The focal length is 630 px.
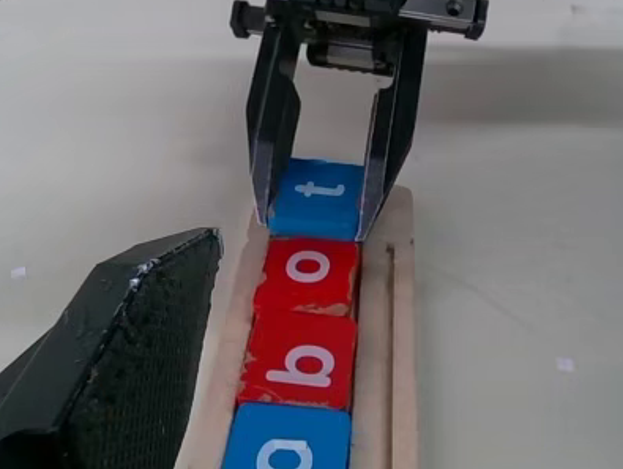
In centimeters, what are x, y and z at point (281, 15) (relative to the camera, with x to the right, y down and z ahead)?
(-1.0, -7.6, 21.4)

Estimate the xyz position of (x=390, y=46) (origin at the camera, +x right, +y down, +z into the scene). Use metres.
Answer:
(0.028, -0.067, 0.219)

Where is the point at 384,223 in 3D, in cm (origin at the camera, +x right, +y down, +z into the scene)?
(2.7, -0.4, 23.1)

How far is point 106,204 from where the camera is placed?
0.797 ft

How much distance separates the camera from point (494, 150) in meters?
0.27

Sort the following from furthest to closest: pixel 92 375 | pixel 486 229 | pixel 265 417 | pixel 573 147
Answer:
pixel 573 147
pixel 486 229
pixel 265 417
pixel 92 375

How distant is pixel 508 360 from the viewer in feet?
0.63

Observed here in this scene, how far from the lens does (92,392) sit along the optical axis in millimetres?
65

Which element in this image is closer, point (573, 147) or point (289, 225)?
point (289, 225)

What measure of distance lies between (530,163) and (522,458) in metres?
0.14

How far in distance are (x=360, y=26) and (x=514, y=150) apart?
9.8cm

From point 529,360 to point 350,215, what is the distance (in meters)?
0.08

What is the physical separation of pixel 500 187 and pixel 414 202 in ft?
0.13

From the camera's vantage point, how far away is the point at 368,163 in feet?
0.70

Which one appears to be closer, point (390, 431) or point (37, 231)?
point (390, 431)

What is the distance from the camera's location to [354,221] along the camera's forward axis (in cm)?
21.5

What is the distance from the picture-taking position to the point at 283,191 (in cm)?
22.5

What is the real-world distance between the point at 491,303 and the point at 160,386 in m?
0.15

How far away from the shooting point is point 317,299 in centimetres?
20.0

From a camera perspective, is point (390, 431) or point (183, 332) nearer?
point (183, 332)

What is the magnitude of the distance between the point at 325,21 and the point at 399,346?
11.2 cm

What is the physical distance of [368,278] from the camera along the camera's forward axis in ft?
0.70

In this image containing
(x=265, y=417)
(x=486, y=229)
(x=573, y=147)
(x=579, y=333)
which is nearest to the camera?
(x=265, y=417)
